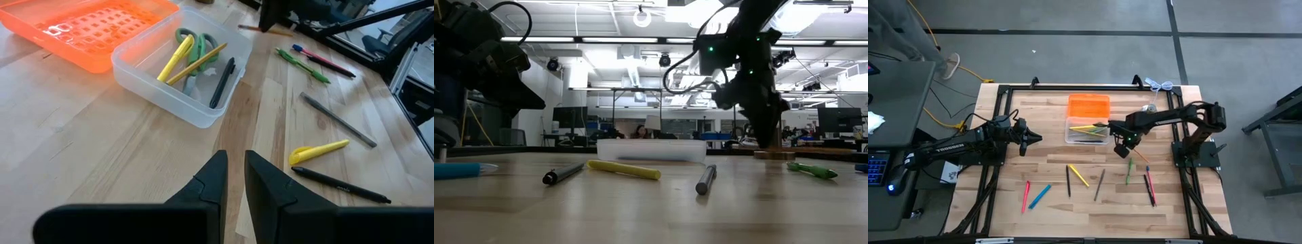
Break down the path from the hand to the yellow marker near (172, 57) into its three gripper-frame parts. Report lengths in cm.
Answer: left by 7.2 centimetres, then up by 3.8 centimetres, then forward by 20.9 centimetres
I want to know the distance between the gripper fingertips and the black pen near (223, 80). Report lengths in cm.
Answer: 22.3 centimetres
